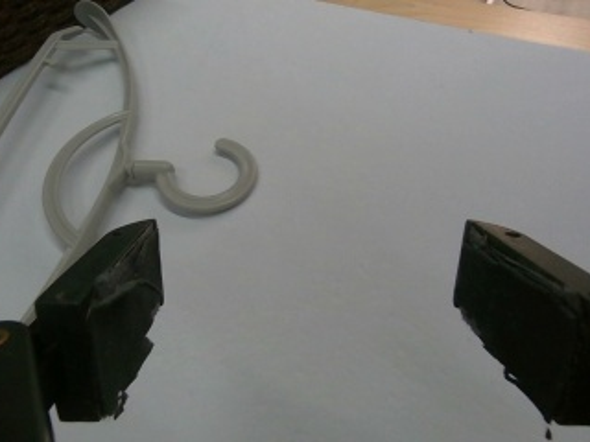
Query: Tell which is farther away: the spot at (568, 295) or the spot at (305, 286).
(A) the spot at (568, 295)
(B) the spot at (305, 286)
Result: B
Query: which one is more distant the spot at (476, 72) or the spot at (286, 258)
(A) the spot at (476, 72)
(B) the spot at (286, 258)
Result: A
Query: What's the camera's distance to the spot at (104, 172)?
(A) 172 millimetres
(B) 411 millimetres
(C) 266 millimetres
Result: C
